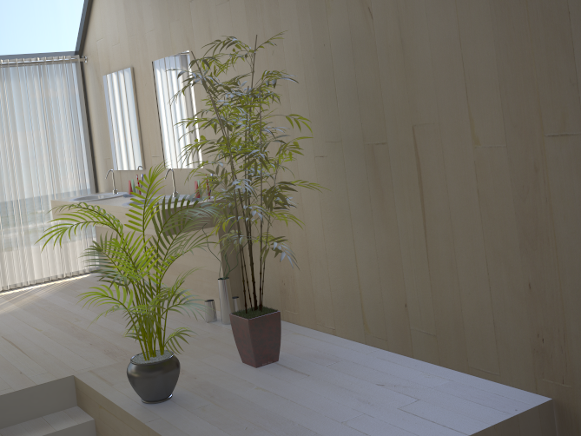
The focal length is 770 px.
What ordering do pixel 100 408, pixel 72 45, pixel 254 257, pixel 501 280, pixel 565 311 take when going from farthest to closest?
pixel 72 45
pixel 254 257
pixel 100 408
pixel 501 280
pixel 565 311

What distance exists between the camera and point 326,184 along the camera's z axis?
172 inches

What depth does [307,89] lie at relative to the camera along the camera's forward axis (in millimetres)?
4363

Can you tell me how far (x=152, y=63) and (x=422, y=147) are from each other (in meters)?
3.00

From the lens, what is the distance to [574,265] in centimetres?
314

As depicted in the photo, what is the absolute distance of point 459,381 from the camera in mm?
3648

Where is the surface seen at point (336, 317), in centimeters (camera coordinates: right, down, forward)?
(26, 56, 452)

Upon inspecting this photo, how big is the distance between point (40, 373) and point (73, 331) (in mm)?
885

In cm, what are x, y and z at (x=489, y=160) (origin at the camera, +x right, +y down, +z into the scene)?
(86, -25, 338)

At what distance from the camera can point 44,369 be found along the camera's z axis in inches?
176

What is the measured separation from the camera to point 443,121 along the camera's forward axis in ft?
11.7

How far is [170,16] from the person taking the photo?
559cm

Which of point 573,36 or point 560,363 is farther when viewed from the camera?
point 560,363

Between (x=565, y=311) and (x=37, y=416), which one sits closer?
(x=565, y=311)

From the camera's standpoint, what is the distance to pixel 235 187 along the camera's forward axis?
12.2 ft

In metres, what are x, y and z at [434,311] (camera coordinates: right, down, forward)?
(0.69, 0.44, 3.84)

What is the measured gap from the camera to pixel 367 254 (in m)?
4.18

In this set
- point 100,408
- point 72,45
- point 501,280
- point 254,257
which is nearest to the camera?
point 501,280

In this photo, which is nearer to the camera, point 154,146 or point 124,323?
point 124,323

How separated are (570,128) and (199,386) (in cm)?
214

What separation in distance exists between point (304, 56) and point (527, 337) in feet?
6.30

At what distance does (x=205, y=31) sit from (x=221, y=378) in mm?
2418

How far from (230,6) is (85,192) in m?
3.04
